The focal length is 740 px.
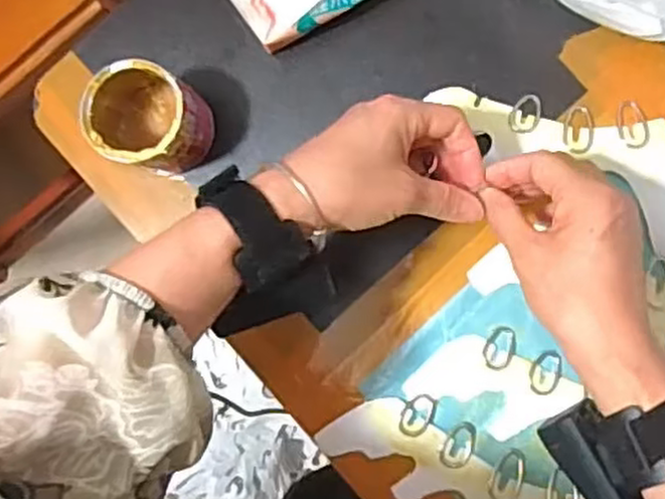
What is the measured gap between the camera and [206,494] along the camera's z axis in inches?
41.64

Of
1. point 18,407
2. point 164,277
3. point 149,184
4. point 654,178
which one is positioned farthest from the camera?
point 149,184

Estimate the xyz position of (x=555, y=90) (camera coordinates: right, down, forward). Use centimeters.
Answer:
(15.2, -10.9, 49.2)

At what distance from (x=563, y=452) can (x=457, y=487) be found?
10.7cm

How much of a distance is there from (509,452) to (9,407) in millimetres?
318

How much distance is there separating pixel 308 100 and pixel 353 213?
172 mm

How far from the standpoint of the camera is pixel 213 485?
3.442 ft

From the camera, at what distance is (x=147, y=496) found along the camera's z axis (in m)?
0.41

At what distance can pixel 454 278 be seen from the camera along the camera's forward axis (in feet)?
1.64

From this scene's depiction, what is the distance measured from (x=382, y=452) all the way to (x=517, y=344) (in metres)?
0.11

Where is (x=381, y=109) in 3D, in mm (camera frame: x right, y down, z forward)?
(27, -75, 393)

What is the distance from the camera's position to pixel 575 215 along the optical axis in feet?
1.24

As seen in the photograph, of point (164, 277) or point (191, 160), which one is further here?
point (191, 160)

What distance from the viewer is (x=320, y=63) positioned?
524 mm

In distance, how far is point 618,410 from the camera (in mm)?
361

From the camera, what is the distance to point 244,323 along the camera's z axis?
1.341 ft

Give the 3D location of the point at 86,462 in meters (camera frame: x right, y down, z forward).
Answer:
(-0.101, 0.086, 0.321)

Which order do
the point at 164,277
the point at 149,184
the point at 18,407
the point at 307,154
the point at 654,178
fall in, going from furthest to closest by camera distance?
the point at 149,184 → the point at 654,178 → the point at 307,154 → the point at 164,277 → the point at 18,407

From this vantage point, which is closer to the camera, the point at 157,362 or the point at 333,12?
the point at 157,362

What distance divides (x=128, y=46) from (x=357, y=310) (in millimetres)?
244

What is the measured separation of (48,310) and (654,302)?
369 mm

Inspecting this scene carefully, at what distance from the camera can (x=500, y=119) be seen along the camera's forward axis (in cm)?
49.3
